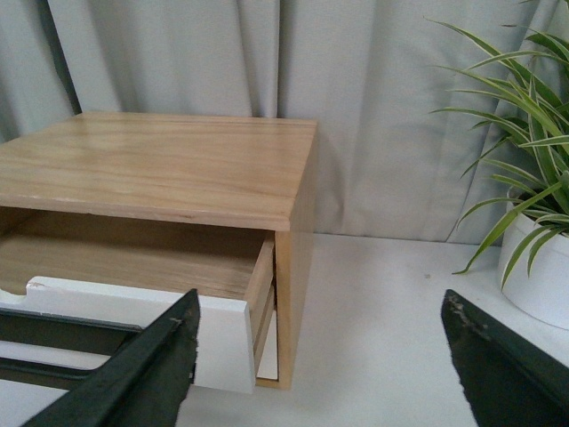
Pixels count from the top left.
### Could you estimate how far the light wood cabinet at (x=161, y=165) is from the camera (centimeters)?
about 35.7 cm

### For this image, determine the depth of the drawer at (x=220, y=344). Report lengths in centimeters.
about 21.8 cm

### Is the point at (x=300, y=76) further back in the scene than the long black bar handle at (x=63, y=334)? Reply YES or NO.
YES

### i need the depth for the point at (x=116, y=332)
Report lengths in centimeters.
about 22.2 cm

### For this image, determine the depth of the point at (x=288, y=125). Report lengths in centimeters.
about 47.4 cm

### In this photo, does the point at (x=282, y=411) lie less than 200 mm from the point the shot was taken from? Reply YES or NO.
NO

